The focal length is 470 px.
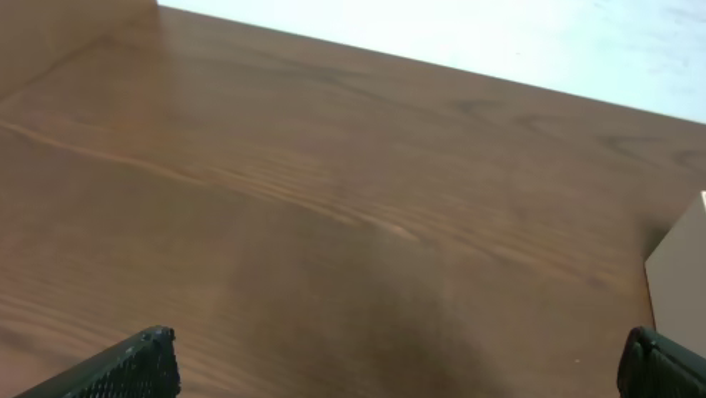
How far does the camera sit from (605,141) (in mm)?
574

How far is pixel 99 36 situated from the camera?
0.687 meters

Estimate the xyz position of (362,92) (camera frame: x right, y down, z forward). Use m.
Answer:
(0.013, -0.144, 0.624)

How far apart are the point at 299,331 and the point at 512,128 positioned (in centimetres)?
38.0

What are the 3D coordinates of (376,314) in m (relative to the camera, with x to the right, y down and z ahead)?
(0.020, 0.096, 0.389)

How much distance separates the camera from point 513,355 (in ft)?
1.199

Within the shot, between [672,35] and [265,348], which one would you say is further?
[672,35]

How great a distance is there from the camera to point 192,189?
0.482 m

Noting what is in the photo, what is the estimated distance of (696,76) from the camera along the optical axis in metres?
0.571

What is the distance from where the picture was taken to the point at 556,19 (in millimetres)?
585

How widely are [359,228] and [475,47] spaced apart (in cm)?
35.4

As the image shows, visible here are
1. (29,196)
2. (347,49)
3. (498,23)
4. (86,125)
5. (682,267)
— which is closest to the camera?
(682,267)

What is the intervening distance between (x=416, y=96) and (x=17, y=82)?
0.495 meters

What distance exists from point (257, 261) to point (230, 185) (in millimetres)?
104

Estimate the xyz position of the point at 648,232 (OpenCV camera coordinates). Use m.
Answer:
(0.313, 0.036, 0.466)

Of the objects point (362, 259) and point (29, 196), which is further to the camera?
point (29, 196)

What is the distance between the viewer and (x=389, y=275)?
416 millimetres

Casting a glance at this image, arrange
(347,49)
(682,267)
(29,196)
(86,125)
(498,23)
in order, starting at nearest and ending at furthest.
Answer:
(682,267) < (29,196) < (86,125) < (498,23) < (347,49)

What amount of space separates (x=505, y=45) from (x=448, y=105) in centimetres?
12.5

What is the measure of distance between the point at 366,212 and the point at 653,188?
1.129ft

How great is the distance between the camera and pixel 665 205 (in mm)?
495

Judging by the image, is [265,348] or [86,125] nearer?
[265,348]

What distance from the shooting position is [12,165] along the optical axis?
49.7 cm
